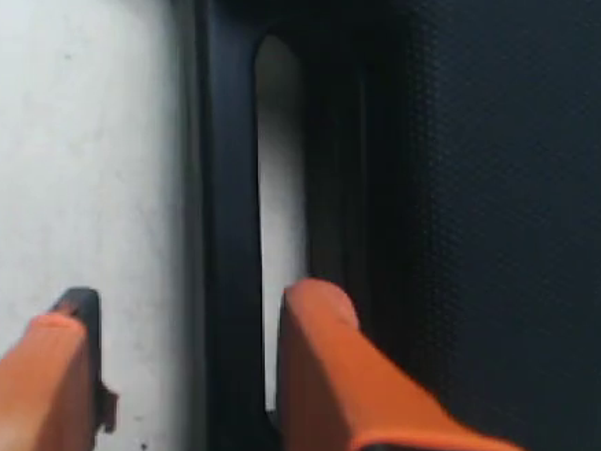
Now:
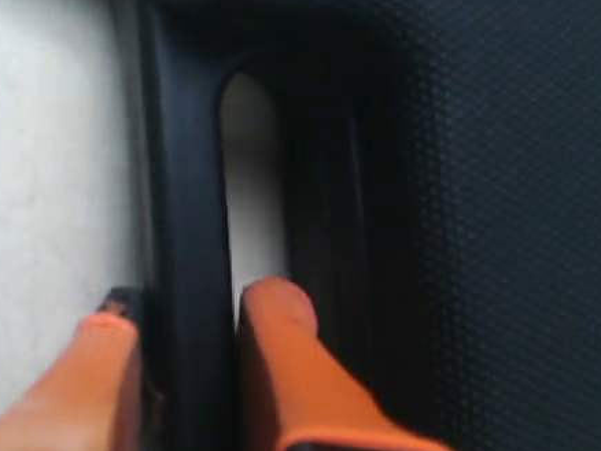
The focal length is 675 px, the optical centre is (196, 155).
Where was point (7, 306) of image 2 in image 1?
[79, 218]
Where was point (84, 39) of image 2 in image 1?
[146, 6]
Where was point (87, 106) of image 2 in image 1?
[146, 61]
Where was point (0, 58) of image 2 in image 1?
[79, 19]
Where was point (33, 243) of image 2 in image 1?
[101, 169]
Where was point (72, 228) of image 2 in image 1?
[131, 159]
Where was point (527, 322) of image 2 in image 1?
[492, 235]
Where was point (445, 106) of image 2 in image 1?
[434, 62]
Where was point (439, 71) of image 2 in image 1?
[431, 35]
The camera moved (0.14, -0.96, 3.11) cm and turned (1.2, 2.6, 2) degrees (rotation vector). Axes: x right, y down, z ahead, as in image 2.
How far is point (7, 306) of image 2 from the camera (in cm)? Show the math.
Match in image 1: (79, 218)
Lens distortion: small
Corrected for the turn = (79, 218) rotated by (-1.2, -2.6, -2) degrees = (49, 238)
Parallax in y = 238 - 306 = -68 px
Pixels from centre = 238 - 155 = 83 px
Depth = (focal length * move down - pixels from centre * move ahead) / parallax = (675 * (-0.96) - 83 * 3.11) / (-68) = (-648 - 258.13) / (-68) = -906.13 / (-68) = 13.3 cm
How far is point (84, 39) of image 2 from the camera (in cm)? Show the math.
Match in image 1: (146, 6)
Lens distortion: small
Corrected for the turn = (146, 6) rotated by (-1.2, -2.6, -2) degrees = (110, 22)
Parallax in x = 110 - 84 = 26 px
Pixels from centre = 110 - 196 = -86 px
Depth = (focal length * move right - pixels from centre * move ahead) / parallax = (675 * 0.14 - (-86) * 3.11) / 26 = (94.5 - (-267.46)) / 26 = 361.96 / 26 = 13.9 cm
